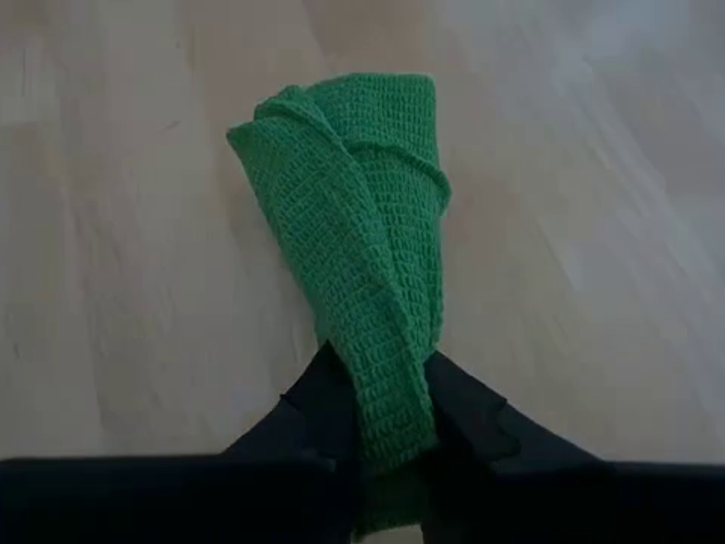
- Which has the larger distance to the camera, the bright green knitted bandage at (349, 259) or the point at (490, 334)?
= point at (490, 334)
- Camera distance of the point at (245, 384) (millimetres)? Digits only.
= 123
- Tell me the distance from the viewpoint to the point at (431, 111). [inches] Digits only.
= 4.7
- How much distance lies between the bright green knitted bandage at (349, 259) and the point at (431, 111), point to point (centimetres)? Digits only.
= 4.8
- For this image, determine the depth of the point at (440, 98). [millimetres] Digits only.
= 161
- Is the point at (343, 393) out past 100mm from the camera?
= no
